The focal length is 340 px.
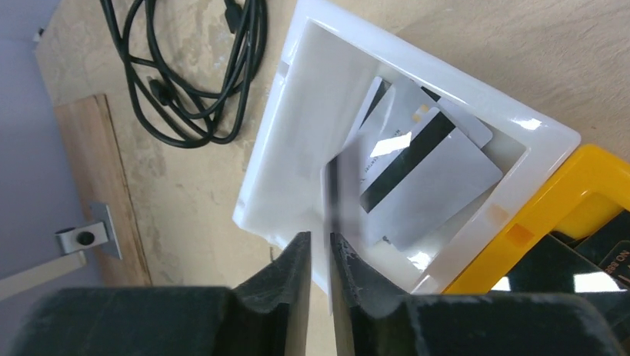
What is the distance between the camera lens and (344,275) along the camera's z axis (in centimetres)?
9.1

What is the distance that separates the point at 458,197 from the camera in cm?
19.3

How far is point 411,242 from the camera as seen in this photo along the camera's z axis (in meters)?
0.220

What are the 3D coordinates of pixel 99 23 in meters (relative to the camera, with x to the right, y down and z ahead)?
(-0.285, -0.204, 0.448)

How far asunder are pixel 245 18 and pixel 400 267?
0.720ft

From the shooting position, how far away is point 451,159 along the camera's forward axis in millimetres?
191

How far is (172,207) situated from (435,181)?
13.92 inches

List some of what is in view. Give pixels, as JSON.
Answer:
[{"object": "credit card", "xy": [331, 187]}]

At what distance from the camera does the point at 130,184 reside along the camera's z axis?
50.8 cm

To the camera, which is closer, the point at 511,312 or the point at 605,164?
the point at 511,312

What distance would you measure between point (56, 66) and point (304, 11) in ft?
2.108

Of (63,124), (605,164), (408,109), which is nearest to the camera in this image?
(605,164)

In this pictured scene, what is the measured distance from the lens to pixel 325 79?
0.177 meters

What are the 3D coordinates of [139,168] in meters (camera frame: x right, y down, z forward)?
(-0.246, -0.014, 0.473)

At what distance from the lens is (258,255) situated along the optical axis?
0.342 m

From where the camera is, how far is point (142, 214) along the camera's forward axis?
50.7 centimetres

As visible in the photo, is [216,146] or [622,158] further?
[216,146]

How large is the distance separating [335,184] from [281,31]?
0.414 ft
